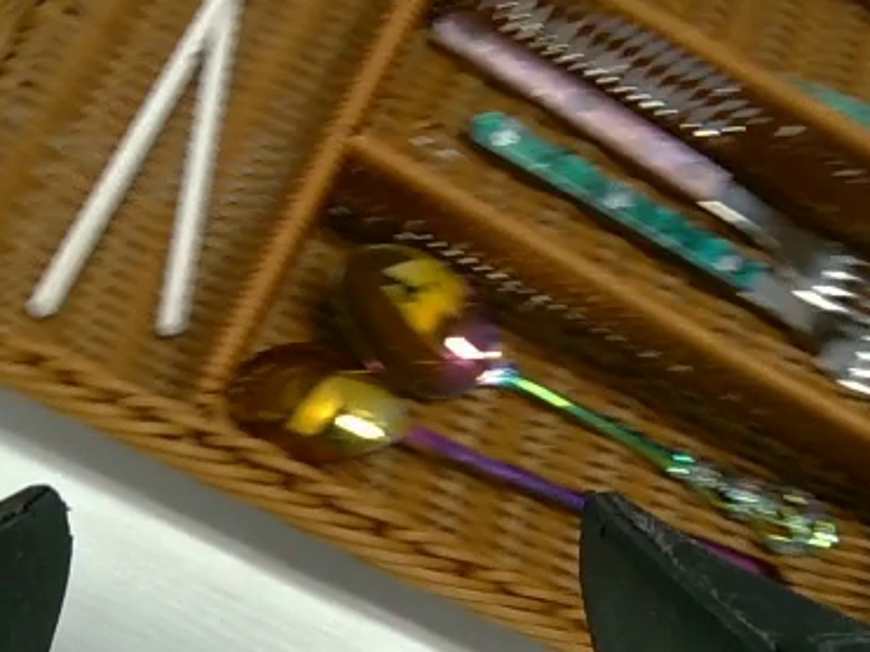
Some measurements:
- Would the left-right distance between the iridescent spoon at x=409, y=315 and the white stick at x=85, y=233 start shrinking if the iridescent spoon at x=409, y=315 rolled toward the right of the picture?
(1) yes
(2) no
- (2)
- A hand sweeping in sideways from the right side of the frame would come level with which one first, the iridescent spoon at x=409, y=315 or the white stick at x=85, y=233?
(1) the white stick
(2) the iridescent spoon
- (2)
